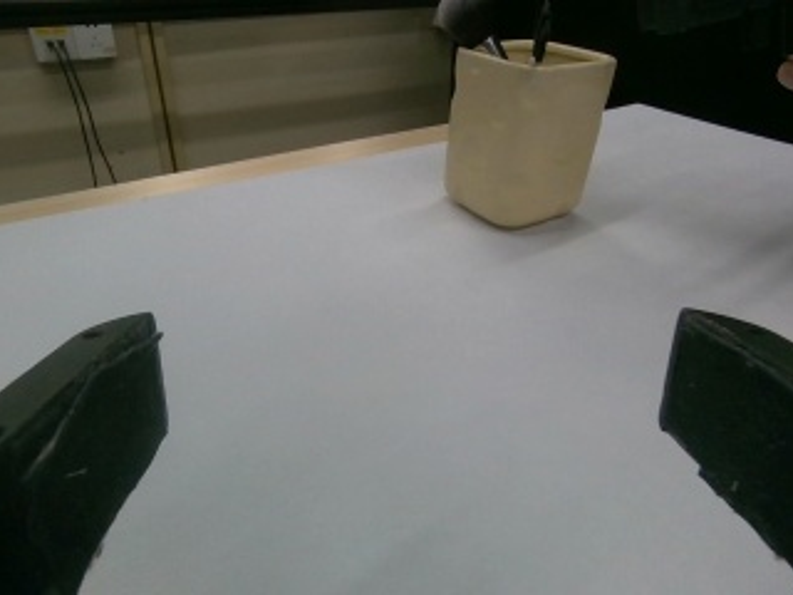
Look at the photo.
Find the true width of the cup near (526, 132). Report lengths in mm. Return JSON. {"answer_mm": 97}
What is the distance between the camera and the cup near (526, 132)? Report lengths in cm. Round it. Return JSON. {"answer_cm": 33}
